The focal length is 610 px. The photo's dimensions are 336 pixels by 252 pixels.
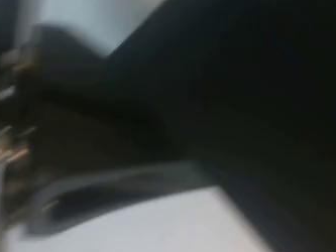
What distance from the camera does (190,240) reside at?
241 millimetres

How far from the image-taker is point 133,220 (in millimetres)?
259

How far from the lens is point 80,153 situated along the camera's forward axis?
168 mm

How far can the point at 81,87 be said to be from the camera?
0.589 ft

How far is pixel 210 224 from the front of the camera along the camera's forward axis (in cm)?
23.4
